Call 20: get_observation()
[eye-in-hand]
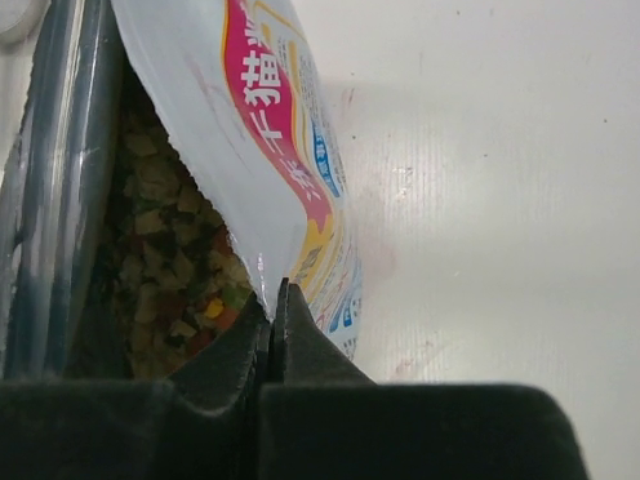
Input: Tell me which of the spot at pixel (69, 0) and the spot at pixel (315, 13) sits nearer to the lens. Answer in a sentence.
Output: Checking the spot at pixel (69, 0) against the spot at pixel (315, 13), the one with less depth is the spot at pixel (69, 0).
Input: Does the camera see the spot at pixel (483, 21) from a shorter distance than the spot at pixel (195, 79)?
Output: No
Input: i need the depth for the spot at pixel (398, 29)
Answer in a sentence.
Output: The camera depth at the spot at pixel (398, 29) is 16.6 inches.
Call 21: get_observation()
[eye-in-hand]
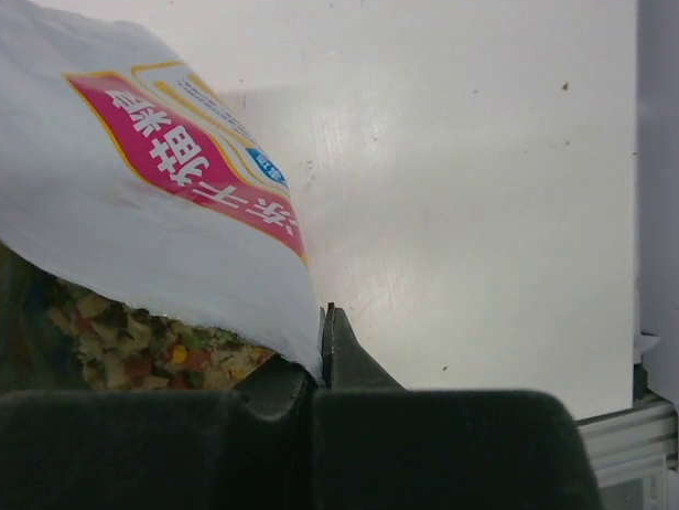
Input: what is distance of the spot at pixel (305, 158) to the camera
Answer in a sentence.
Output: The distance between the lens and the spot at pixel (305, 158) is 15.8 inches.
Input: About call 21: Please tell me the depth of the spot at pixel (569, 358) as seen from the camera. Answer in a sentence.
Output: Along the camera's viewing axis, the spot at pixel (569, 358) is 19.0 inches out.
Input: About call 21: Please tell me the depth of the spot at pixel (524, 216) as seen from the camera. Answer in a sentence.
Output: Seen from the camera, the spot at pixel (524, 216) lies at a depth of 17.5 inches.
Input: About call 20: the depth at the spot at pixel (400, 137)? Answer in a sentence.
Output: Seen from the camera, the spot at pixel (400, 137) lies at a depth of 16.7 inches.
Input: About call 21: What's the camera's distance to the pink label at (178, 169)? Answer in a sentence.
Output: The distance between the lens and the pink label at (178, 169) is 4.9 inches.
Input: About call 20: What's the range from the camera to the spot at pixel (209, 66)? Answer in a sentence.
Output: Along the camera's viewing axis, the spot at pixel (209, 66) is 5.5 inches out.
